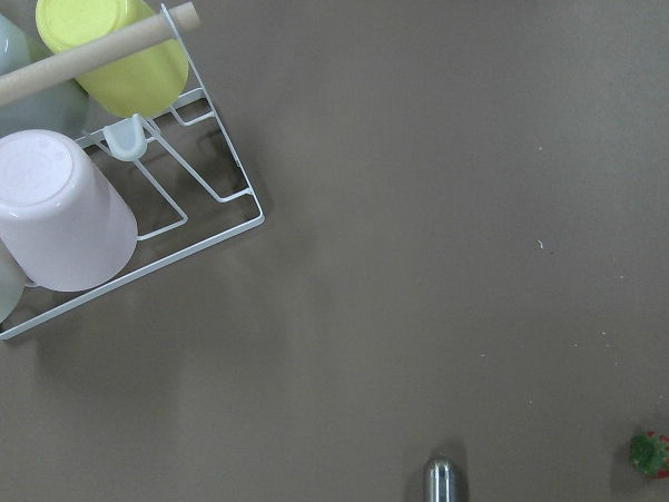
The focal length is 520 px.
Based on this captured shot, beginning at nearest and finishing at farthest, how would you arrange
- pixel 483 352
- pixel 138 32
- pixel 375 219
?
pixel 138 32
pixel 483 352
pixel 375 219

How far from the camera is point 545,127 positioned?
45.7 centimetres

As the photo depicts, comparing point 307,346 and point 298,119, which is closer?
point 307,346

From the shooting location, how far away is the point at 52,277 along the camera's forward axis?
315 mm

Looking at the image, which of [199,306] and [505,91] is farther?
[505,91]

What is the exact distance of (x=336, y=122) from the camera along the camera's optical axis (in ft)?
1.503

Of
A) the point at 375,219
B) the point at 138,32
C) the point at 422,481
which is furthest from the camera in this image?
the point at 375,219

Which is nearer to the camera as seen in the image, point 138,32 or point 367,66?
point 138,32

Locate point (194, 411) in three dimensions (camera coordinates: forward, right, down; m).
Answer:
(0.395, -0.107, 0.122)

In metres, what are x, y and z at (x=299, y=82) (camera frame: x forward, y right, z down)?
(0.468, -0.031, -0.152)

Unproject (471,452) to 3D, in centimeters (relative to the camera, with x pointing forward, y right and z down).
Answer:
(38.8, 10.3, 15.1)

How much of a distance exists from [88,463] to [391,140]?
35.2cm

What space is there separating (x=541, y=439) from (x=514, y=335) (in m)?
0.079

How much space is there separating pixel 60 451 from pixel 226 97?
0.317m

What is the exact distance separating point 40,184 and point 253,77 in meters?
0.247

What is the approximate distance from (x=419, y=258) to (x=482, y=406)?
4.92 inches

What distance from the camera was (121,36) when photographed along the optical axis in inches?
10.94

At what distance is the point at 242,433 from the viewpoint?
1.282 ft

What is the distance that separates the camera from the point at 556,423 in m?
0.393

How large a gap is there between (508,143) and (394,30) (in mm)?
150

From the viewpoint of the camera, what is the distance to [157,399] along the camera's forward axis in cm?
39.7

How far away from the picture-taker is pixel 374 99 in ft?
1.522

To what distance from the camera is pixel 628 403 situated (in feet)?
1.303
